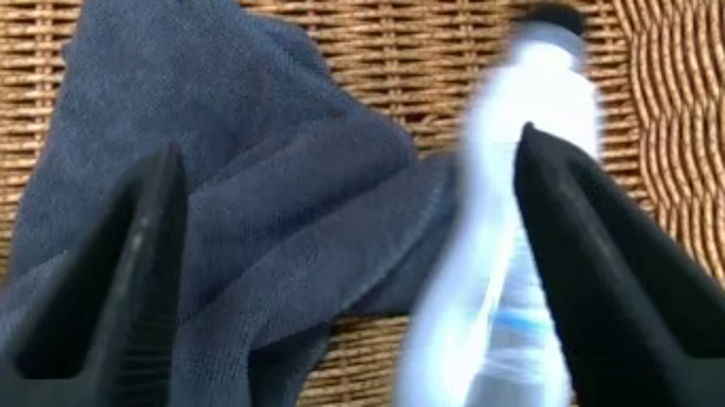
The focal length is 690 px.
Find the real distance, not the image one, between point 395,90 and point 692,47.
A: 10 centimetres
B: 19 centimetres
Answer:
A
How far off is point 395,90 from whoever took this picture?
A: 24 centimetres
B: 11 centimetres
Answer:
A
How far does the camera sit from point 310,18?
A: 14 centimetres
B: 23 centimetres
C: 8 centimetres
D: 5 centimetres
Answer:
B
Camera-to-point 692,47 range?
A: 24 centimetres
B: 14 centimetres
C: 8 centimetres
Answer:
A
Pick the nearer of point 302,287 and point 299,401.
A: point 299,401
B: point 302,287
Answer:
B
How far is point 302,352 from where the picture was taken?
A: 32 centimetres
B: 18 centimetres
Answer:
B
